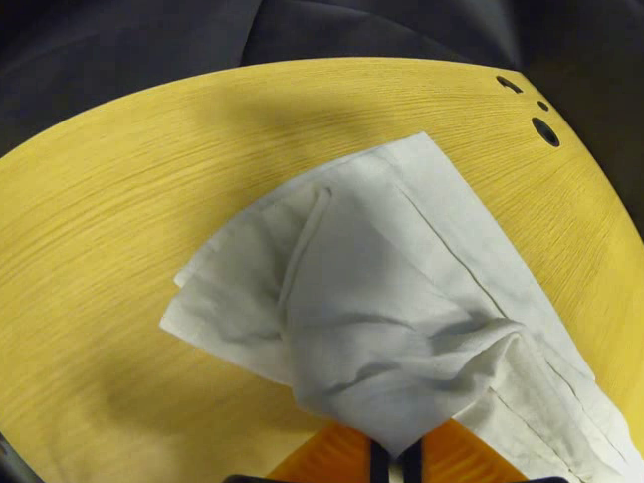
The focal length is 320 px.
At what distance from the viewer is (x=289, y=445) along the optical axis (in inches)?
4.24

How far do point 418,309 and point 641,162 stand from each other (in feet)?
1.392

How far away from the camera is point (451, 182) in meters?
0.190

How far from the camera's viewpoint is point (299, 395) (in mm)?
115

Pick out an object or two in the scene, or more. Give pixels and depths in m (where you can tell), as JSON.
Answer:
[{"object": "yellow wooden table", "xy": [64, 231]}, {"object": "trousers", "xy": [362, 288], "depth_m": 0.141}]

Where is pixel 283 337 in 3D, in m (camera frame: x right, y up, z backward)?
(-0.018, -0.045, -0.128)

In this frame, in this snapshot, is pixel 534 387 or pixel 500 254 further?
pixel 500 254

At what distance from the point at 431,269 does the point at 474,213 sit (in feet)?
0.198

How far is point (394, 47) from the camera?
15.93 inches

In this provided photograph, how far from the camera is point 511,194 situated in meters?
0.208

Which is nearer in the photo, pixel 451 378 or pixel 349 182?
pixel 451 378

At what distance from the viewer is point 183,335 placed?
0.379 ft

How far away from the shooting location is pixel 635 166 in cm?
26.6

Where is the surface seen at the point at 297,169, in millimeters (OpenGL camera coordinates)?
(-14, 42, -162)

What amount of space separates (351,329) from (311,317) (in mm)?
18

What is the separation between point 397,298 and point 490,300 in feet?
0.200

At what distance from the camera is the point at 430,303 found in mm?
146
